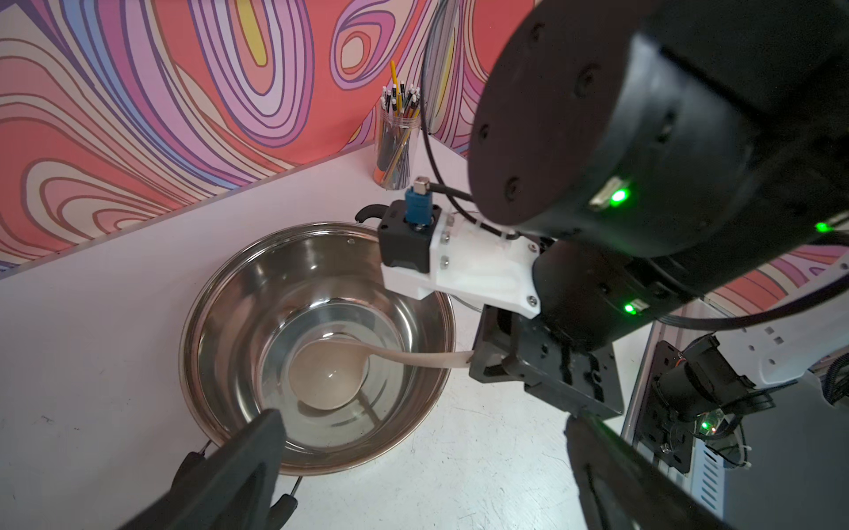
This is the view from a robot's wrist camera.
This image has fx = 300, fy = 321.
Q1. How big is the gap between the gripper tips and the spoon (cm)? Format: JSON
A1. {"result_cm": 33.0}

